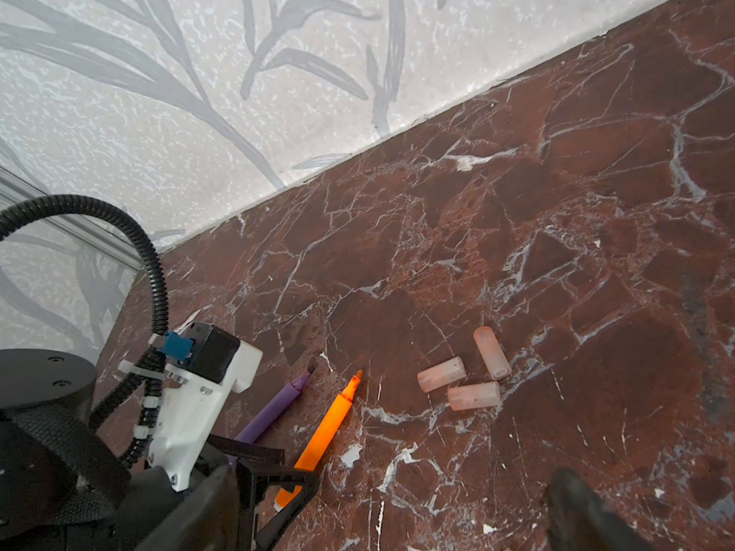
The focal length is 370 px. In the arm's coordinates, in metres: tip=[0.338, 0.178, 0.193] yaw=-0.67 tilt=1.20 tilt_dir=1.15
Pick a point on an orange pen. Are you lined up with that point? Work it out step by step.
Orange pen: at (336, 414)
Where the gripper would land, going straight down: (548, 536)
Gap right in the picture ≈ -0.151 m
Gap up in the picture ≈ 0.088 m
Picture right, in the arm's axes = (cos(yaw), sin(yaw)) = (cos(-0.67), sin(-0.67)) = (0.784, -0.621)
Picture up, in the arm's axes = (-sin(yaw), cos(yaw)) = (0.621, 0.784)
Move = gap right × picture right + gap up × picture up = -0.151 × (0.784, -0.621) + 0.088 × (0.621, 0.784) = (-0.064, 0.163) m
New position = tip + move = (0.338, 0.178) + (-0.064, 0.163) = (0.274, 0.341) m
Distance to move = √((-0.064)² + 0.163²) = 0.175 m
Lined up (within 0.02 m)? 0.175 ≥ 0.02, so no
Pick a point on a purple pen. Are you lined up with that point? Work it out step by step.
Purple pen: at (284, 398)
Where the gripper would land, going straight down: (548, 536)
Gap right in the picture ≈ -0.214 m
Gap up in the picture ≈ 0.112 m
Picture right, in the arm's axes = (cos(yaw), sin(yaw)) = (cos(-0.67), sin(-0.67)) = (0.784, -0.621)
Picture up, in the arm's axes = (-sin(yaw), cos(yaw)) = (0.621, 0.784)
Move = gap right × picture right + gap up × picture up = -0.214 × (0.784, -0.621) + 0.112 × (0.621, 0.784) = (-0.098, 0.221) m
New position = tip + move = (0.338, 0.178) + (-0.098, 0.221) = (0.240, 0.399) m
Distance to move = √((-0.098)² + 0.221²) = 0.242 m
Lined up (within 0.02 m)? 0.242 ≥ 0.02, so no
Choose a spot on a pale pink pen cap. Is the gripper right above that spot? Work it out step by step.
Pale pink pen cap: at (487, 343)
Where the gripper would land, going straight down: (548, 536)
Gap right in the picture ≈ -0.012 m
Gap up in the picture ≈ 0.115 m
Picture right, in the arm's axes = (cos(yaw), sin(yaw)) = (cos(-0.67), sin(-0.67)) = (0.784, -0.621)
Picture up, in the arm's axes = (-sin(yaw), cos(yaw)) = (0.621, 0.784)
Move = gap right × picture right + gap up × picture up = -0.012 × (0.784, -0.621) + 0.115 × (0.621, 0.784) = (0.062, 0.098) m
New position = tip + move = (0.338, 0.178) + (0.062, 0.098) = (0.400, 0.276) m
Distance to move = √(0.062² + 0.098²) = 0.116 m
Lined up (within 0.02 m)? 0.116 ≥ 0.02, so no
